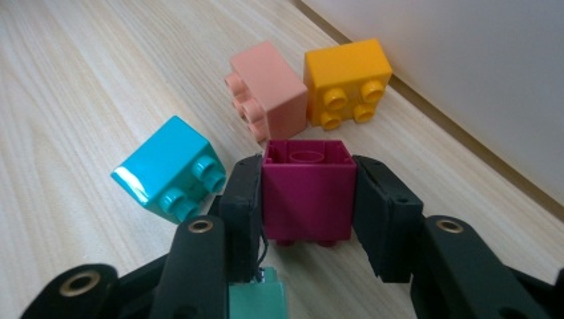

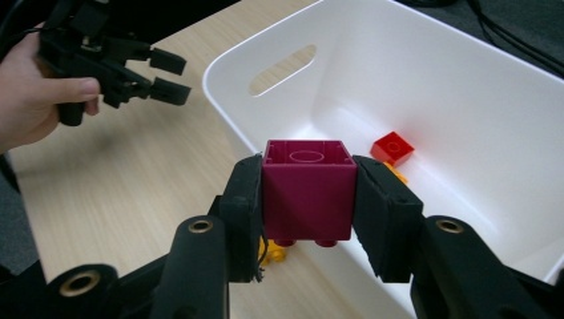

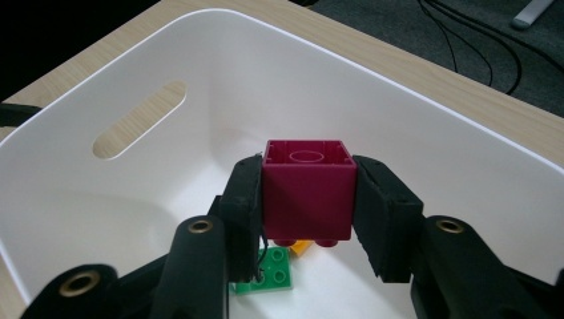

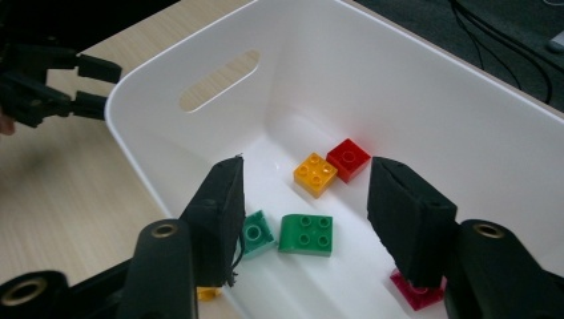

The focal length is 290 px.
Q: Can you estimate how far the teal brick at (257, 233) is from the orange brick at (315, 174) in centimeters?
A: 7.8 cm
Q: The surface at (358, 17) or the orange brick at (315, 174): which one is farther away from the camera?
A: the orange brick at (315, 174)
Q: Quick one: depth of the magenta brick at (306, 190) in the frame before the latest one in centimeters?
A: 9.5 cm
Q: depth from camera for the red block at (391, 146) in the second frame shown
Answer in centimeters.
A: 31.2 cm
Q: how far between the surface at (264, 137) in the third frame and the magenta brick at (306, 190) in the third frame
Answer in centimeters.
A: 20.9 cm
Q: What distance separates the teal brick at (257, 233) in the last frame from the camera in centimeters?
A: 25.7 cm
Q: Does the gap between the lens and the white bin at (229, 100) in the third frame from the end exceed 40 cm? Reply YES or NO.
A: NO
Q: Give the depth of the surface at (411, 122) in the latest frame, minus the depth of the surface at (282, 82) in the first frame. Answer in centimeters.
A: 11.9 cm
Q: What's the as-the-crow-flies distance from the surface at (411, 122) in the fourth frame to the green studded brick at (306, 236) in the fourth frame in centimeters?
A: 12.9 cm
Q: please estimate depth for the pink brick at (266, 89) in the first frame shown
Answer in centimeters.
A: 11.2 cm
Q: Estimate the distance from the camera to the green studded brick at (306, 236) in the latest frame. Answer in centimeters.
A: 25.2 cm
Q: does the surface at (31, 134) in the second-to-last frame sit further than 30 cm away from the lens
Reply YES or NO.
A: NO
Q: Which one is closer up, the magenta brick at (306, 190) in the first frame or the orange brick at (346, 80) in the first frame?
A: the magenta brick
